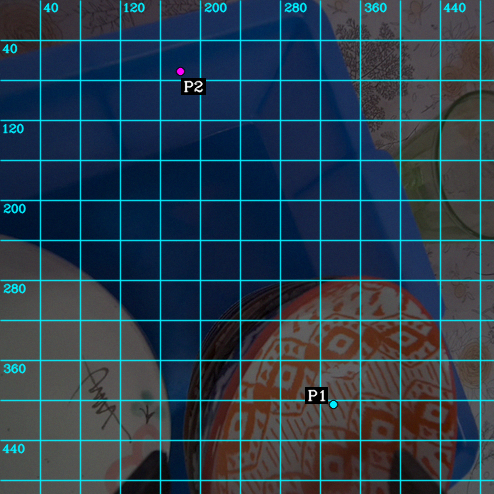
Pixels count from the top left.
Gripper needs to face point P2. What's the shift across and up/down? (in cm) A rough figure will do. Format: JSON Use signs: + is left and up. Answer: {"left_cm": 4, "up_cm": 10}
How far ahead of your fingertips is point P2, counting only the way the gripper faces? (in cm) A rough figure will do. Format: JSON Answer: {"estimate_cm": 11}
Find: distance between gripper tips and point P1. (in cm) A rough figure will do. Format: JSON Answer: {"estimate_cm": 8}
